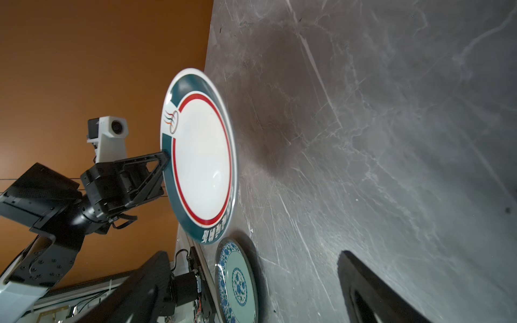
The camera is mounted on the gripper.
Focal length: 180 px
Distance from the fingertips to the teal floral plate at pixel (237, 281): 27.7 centimeters.
